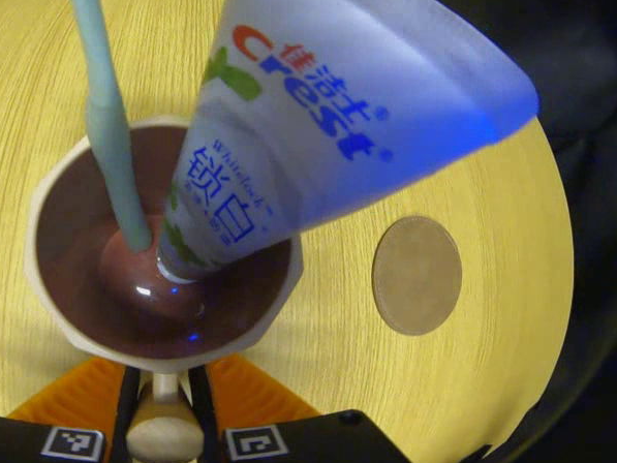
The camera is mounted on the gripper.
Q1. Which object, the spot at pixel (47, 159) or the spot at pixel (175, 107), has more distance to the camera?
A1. The spot at pixel (175, 107) is the more distant one.

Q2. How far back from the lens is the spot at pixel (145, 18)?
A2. The spot at pixel (145, 18) sits about 24.5 centimetres away.

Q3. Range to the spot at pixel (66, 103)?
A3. Roughly 19.2 centimetres from the viewpoint.

